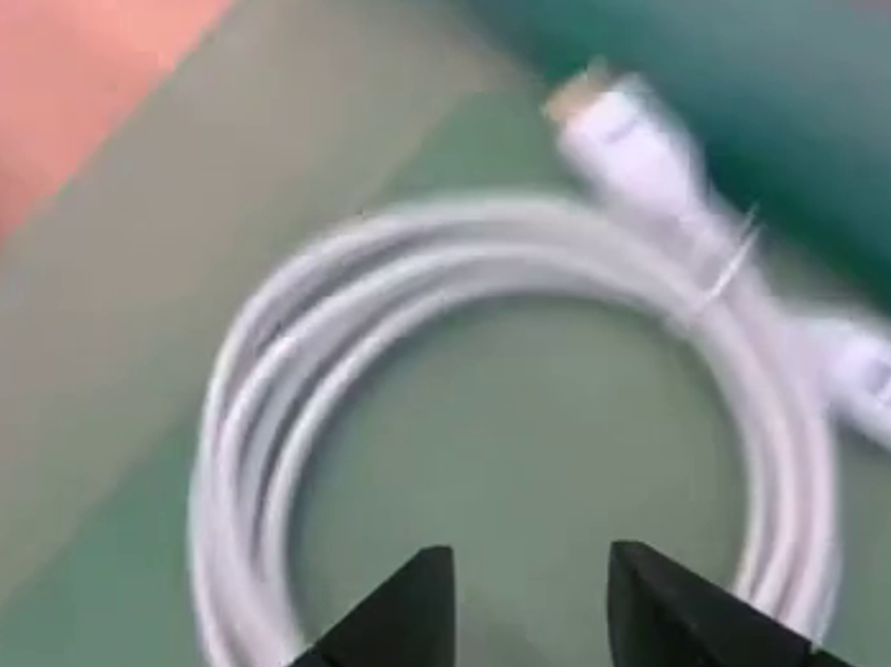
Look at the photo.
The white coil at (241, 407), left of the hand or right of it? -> left
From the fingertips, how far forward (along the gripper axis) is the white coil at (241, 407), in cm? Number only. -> 8.2
